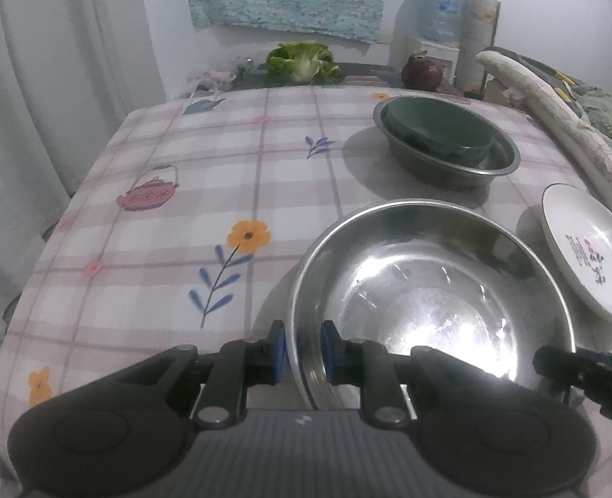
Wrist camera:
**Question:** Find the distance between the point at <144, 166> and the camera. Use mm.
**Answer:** Estimated at 322 mm.

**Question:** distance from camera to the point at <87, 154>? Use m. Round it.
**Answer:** I'd estimate 1.10 m.

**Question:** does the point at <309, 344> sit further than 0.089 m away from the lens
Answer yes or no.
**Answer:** Yes.

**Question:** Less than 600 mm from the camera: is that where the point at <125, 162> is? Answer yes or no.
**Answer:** Yes.

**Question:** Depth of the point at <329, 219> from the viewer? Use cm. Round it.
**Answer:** Roughly 25 cm from the viewpoint.

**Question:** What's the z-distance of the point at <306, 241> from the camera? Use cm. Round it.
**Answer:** Estimated at 24 cm.

